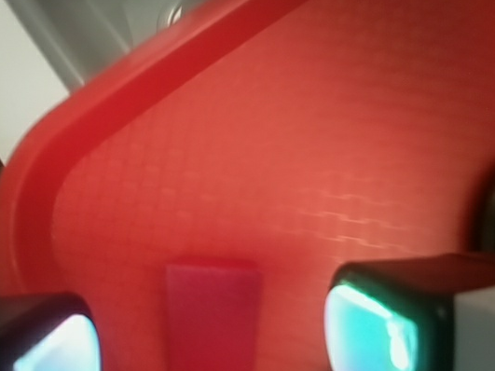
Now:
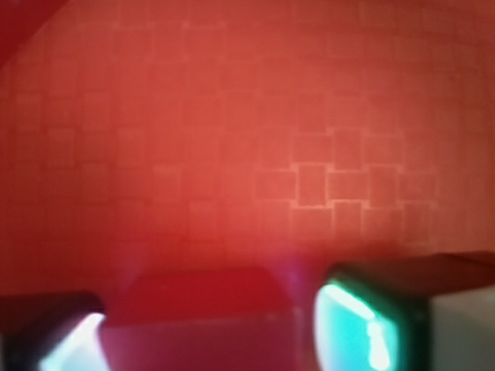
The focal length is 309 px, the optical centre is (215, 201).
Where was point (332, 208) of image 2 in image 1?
[301, 233]
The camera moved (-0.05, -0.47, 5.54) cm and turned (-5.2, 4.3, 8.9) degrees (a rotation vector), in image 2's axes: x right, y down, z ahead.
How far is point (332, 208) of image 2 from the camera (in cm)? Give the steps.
In image 1: (301, 233)
Lens distortion: small
With the camera's turn undone = (301, 233) rotated by (5.2, -4.3, -8.9) degrees = (278, 193)
Shift in x = 278 - 332 = -54 px
Pixels from centre = 278 - 215 = 63 px
Depth = (focal length * move right - pixels from centre * move ahead) / shift = (309 * (-0.05) - 63 * 5.54) / (-54) = (-15.45 - 349.02) / (-54) = -364.47 / (-54) = 6.7 cm
